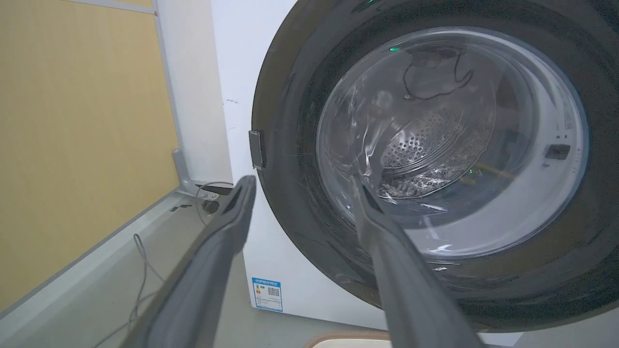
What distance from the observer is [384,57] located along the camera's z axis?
1.066ft

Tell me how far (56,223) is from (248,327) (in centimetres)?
59.3

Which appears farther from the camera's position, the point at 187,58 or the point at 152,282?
the point at 187,58

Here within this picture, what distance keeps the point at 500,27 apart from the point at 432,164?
0.210 m

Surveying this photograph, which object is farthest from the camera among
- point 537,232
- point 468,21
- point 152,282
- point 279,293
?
point 152,282

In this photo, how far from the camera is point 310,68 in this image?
1.043 ft

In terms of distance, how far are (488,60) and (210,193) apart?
1.045m

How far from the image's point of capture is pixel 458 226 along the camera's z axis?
39.8 cm

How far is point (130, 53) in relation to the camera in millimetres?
756

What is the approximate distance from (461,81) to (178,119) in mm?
1023

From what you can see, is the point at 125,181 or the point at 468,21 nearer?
the point at 468,21

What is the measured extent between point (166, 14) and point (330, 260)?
991mm

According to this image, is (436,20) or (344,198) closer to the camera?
(436,20)

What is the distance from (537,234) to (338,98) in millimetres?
378

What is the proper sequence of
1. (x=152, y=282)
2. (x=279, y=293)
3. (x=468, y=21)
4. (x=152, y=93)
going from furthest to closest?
(x=152, y=93)
(x=152, y=282)
(x=279, y=293)
(x=468, y=21)

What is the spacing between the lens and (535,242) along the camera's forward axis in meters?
0.349

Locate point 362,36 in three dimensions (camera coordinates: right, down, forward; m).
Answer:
(0.073, -0.170, 0.301)

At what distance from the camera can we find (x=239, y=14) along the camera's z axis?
315mm

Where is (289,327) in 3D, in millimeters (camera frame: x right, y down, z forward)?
(-42, 389, 567)

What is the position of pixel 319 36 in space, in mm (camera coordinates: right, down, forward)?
(17, -166, 296)

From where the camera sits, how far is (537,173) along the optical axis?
33.9 cm

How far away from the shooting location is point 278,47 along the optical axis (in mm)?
309

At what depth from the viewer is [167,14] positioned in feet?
2.713
